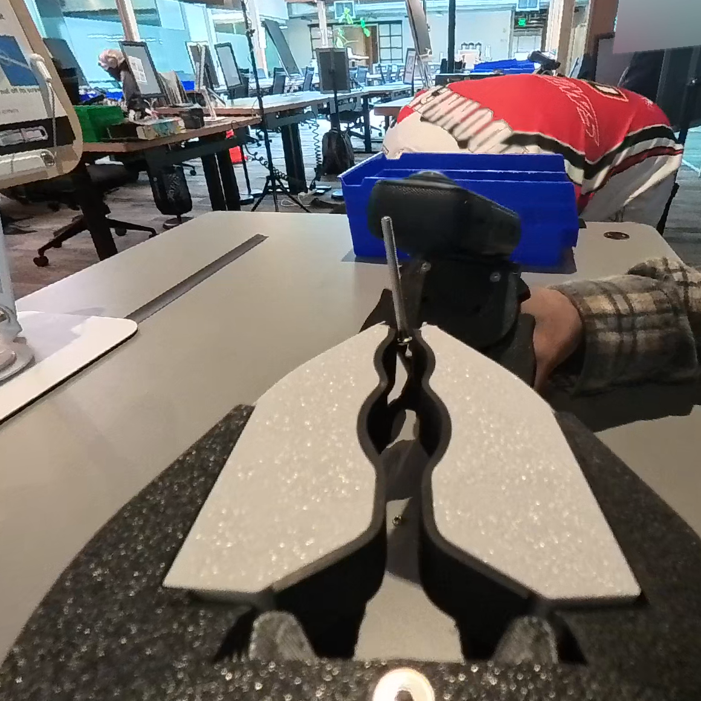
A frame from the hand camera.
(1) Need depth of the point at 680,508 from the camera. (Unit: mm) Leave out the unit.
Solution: 247
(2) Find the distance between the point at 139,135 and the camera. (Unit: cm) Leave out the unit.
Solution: 227.6
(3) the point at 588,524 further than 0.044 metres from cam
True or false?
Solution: true
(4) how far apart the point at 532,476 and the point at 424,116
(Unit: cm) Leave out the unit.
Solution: 89.1
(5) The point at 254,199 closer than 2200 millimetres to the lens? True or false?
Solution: false
